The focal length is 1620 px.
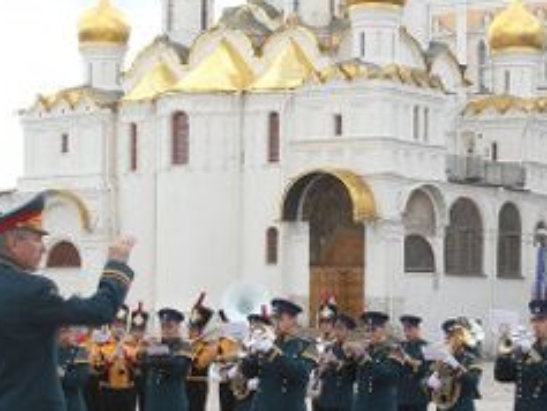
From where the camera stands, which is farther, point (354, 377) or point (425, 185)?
point (425, 185)

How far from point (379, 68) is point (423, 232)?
5.13 metres

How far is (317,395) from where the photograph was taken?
17.0 meters

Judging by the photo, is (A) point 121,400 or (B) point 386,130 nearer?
(A) point 121,400

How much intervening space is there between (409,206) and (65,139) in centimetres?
1336

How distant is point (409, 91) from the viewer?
155ft

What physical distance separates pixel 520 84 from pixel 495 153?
3.10 metres

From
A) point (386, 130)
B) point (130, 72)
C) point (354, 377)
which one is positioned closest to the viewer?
point (354, 377)

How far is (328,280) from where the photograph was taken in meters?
47.6

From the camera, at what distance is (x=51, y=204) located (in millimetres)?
54395

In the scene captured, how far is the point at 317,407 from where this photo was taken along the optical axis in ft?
60.7

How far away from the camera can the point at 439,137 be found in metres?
48.8

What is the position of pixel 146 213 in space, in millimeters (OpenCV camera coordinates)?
(-4055, 261, 52220)

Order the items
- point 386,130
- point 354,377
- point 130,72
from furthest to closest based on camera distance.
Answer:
point 130,72 → point 386,130 → point 354,377

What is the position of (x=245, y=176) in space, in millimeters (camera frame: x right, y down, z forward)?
(-842, -885, 49821)

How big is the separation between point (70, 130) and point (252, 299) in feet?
115

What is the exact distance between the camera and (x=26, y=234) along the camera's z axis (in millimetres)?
7264

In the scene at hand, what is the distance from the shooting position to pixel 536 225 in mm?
53269

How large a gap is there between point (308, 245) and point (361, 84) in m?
5.16

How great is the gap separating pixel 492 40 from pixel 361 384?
146ft

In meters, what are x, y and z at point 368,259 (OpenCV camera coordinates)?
(2.73, 1.57, 46.56)

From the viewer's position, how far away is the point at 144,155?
172ft

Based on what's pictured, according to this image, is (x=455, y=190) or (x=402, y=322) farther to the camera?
(x=455, y=190)
